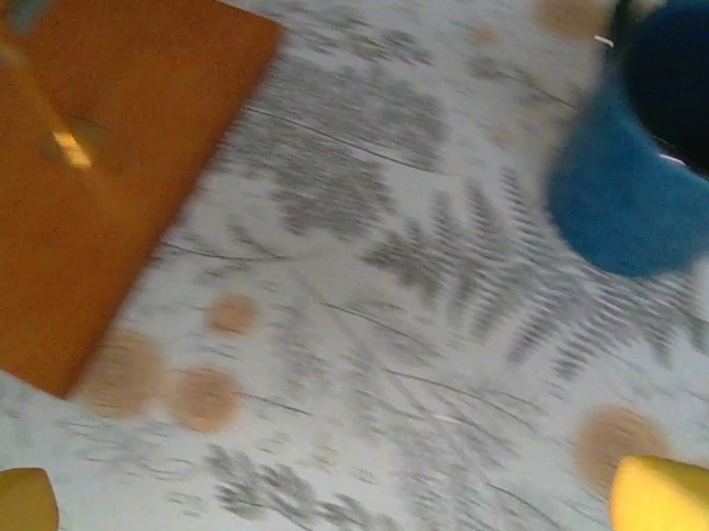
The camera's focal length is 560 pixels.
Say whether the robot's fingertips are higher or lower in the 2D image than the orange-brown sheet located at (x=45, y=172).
lower
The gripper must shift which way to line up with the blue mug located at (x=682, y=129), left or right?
right
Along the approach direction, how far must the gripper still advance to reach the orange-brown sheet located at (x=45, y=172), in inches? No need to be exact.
about 7 inches
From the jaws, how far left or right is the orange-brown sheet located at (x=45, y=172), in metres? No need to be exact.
0.13 metres to the left
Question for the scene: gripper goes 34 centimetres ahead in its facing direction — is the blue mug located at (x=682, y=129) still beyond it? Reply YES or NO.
NO
